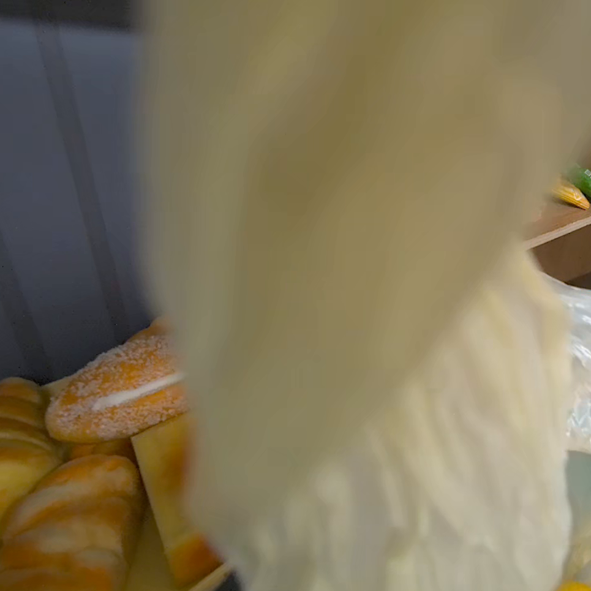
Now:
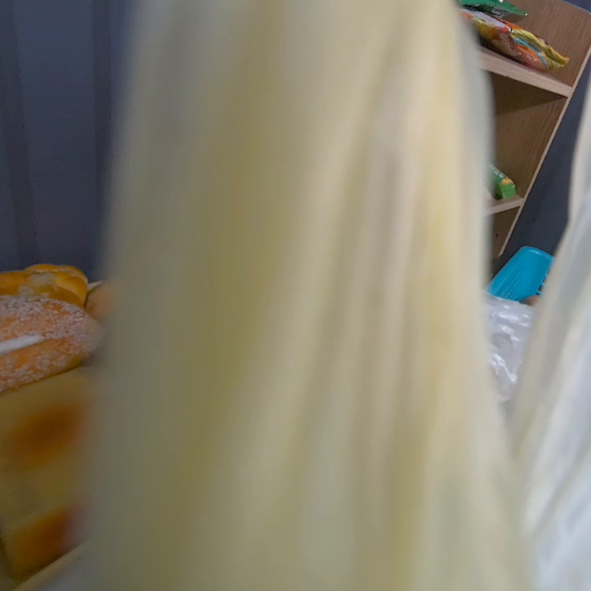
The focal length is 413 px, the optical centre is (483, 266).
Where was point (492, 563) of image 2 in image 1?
moved
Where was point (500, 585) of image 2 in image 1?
moved
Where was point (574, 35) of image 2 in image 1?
out of view
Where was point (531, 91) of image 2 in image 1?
out of view
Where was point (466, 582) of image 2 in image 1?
moved
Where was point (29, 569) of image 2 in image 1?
[186, 582]
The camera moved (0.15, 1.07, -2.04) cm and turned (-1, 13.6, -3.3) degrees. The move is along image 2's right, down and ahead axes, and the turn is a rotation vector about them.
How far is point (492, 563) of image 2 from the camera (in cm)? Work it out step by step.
Same point in image 1: it moved, so can't triangulate
Depth by eye ≈ 7.1 cm
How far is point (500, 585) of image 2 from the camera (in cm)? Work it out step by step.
Same point in image 1: it moved, so can't triangulate
Depth by eye ≈ 6.6 cm
